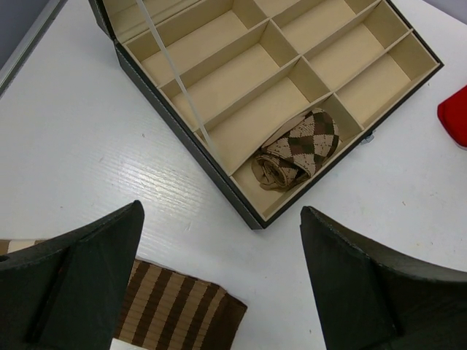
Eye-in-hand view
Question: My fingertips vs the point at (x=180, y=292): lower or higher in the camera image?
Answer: Higher.

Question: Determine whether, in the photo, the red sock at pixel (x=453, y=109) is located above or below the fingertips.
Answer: Above.

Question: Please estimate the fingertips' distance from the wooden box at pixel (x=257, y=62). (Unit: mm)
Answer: 277 millimeters.

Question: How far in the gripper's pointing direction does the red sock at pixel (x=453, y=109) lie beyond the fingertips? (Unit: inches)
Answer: 10.6 inches.

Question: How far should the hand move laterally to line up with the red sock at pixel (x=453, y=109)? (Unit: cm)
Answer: Right by 33.3 centimeters.

